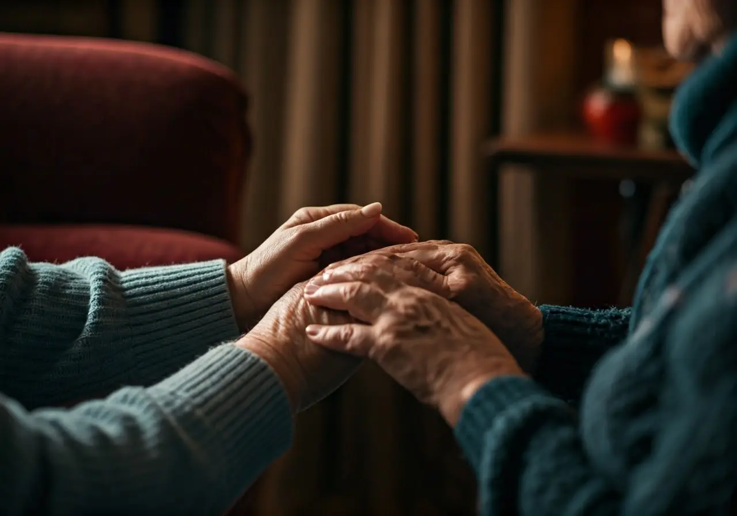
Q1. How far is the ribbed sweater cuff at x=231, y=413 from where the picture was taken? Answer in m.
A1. Somewhere near 0.824 m.

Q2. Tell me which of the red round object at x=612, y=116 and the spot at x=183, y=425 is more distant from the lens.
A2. Farther: the red round object at x=612, y=116

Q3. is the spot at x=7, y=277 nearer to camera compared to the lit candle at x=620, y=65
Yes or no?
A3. yes

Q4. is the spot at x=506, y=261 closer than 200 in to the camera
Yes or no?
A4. yes

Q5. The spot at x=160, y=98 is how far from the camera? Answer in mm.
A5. The camera is 1287 mm from the spot at x=160, y=98.

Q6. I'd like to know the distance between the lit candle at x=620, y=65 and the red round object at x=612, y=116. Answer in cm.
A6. 9.5 cm

